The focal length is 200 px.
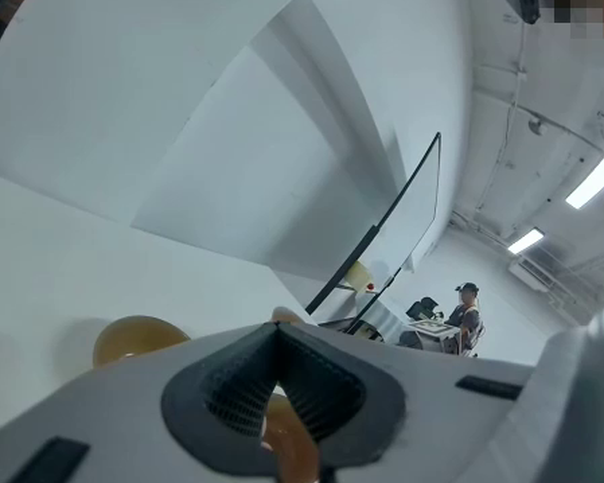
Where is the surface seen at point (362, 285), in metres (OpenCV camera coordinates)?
(0.259, 0.190, 0.860)

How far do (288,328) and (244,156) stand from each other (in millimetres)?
640

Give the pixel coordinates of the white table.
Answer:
(27,269)

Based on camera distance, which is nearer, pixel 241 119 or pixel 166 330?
pixel 166 330

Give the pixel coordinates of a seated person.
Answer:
[466, 314]

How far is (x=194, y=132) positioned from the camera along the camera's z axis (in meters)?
0.471

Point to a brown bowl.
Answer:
(293,452)

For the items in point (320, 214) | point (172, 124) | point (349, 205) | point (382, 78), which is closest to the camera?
point (172, 124)

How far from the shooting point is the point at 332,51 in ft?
1.548

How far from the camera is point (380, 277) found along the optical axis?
56.43 inches

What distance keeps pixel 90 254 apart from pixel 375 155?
44.98 inches

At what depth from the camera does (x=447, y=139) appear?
1464mm

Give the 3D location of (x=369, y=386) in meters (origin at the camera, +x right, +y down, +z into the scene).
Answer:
(0.023, 0.047, 0.059)

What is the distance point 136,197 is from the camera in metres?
0.321

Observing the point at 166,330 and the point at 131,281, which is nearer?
the point at 166,330

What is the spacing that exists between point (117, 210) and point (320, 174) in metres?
0.798

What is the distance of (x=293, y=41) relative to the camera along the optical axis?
47.7cm

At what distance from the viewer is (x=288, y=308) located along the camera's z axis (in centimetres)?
57.2

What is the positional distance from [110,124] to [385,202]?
1660mm

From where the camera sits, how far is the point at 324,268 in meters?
1.498
